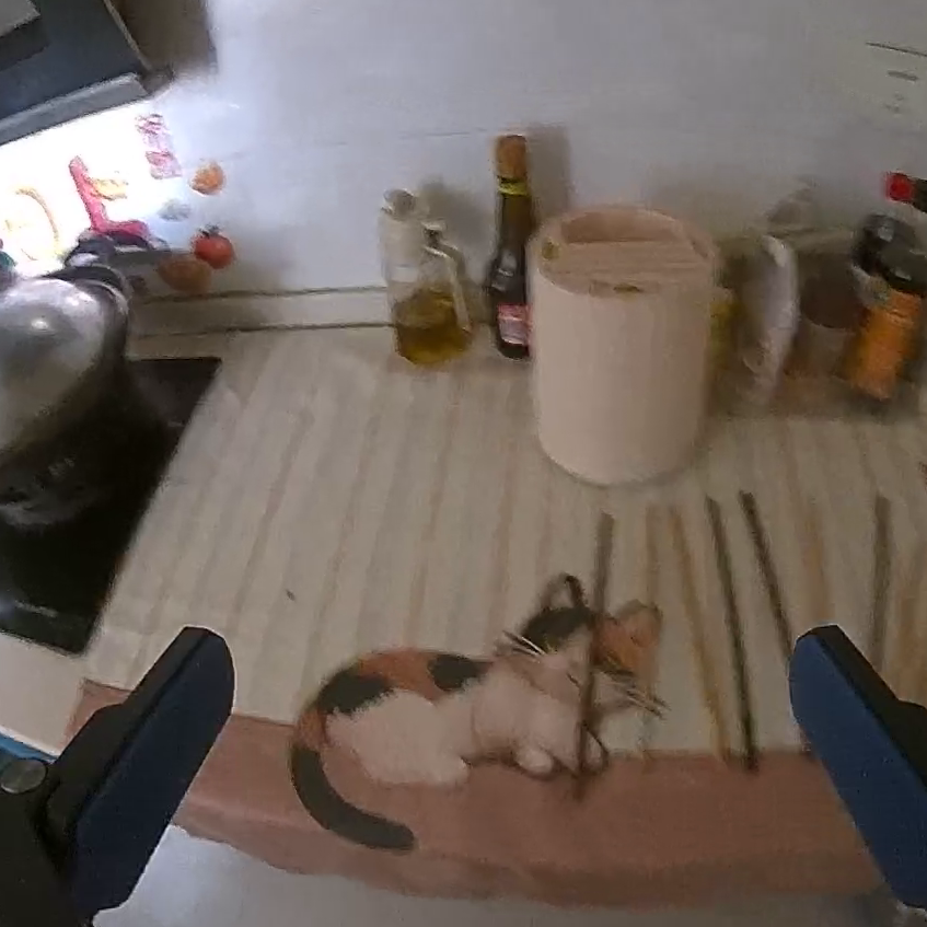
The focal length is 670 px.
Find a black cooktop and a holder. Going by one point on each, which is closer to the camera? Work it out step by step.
Black cooktop: at (11, 544), depth ≈ 64.7 cm
Holder: at (620, 337), depth ≈ 53.2 cm
Depths: 53.2 < 64.7
Closer to the camera: holder
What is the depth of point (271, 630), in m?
0.575
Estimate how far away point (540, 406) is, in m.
0.655
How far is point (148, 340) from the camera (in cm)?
89.0
